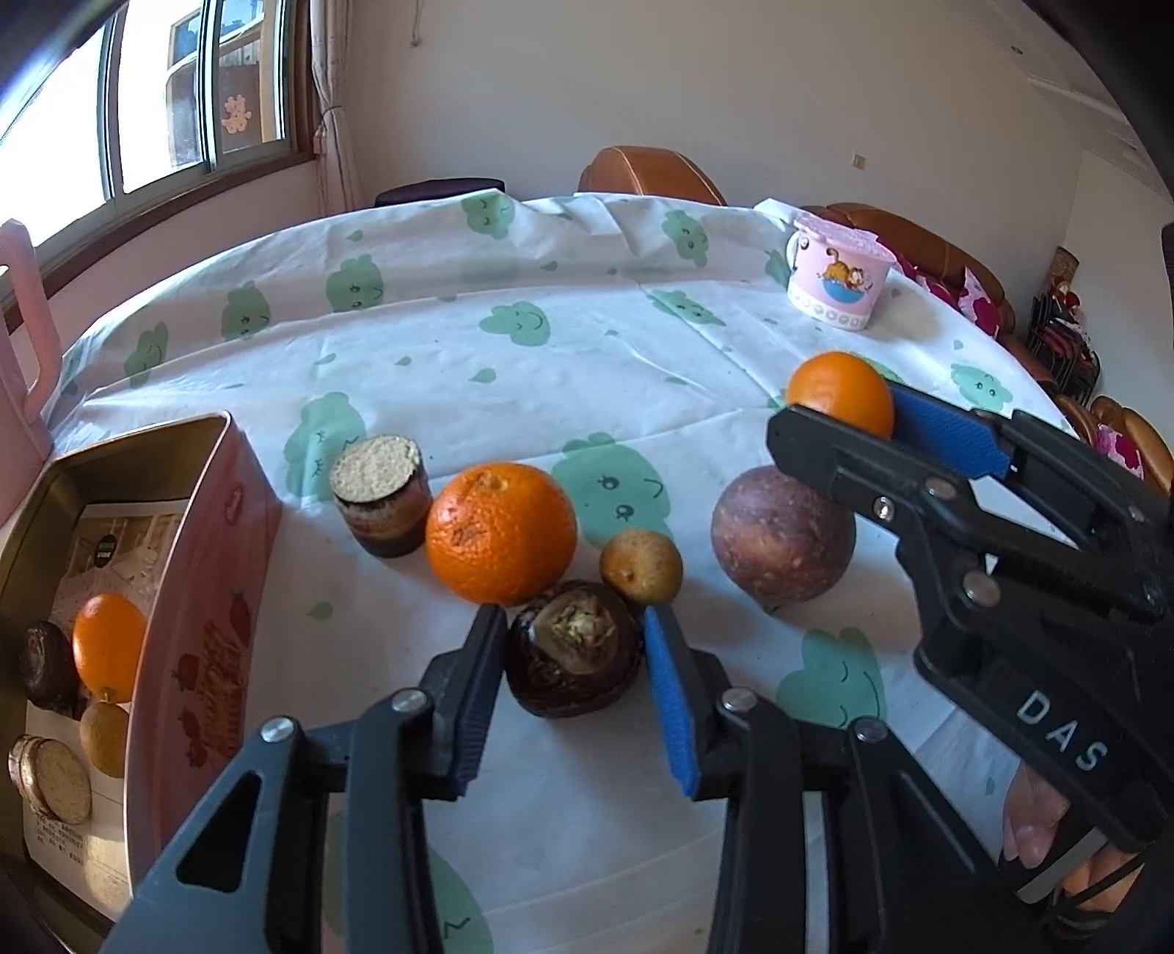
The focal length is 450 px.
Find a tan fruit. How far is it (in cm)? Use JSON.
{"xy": [642, 564], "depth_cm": 13.0}
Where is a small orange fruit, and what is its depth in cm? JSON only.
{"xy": [503, 531], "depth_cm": 12.2}
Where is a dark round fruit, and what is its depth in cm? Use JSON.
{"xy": [572, 647], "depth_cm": 10.9}
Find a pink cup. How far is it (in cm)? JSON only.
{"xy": [841, 266], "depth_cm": 29.5}
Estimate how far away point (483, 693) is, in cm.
8.9
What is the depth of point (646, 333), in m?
0.270
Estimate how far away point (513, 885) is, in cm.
8.2
